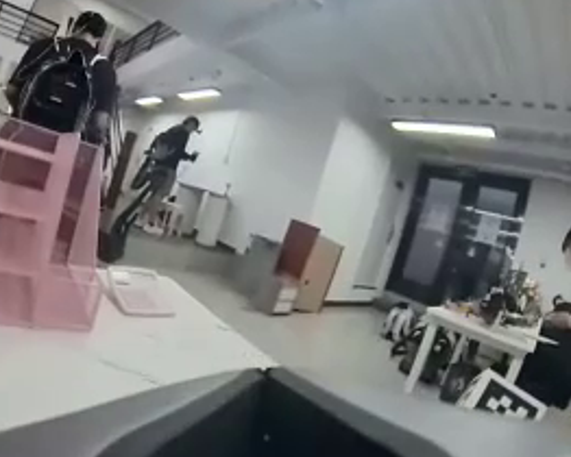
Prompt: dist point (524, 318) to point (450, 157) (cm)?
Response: That's roughly 296.8 cm.

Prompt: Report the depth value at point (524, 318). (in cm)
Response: The depth is 243.1 cm.

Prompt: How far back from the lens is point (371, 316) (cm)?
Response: 459.5 cm from the camera.

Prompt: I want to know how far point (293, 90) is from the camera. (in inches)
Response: About 164.9 in from the camera.

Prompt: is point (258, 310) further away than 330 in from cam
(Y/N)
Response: N.

